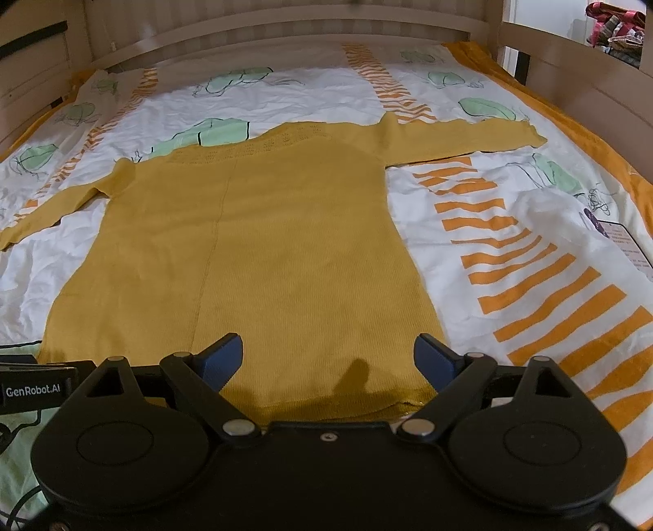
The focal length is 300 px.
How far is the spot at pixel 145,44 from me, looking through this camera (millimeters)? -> 916
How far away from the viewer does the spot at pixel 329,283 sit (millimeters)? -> 262
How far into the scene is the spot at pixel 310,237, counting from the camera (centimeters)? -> 30.3
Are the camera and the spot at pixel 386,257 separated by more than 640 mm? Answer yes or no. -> No.
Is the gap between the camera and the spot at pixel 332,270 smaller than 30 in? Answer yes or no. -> Yes.
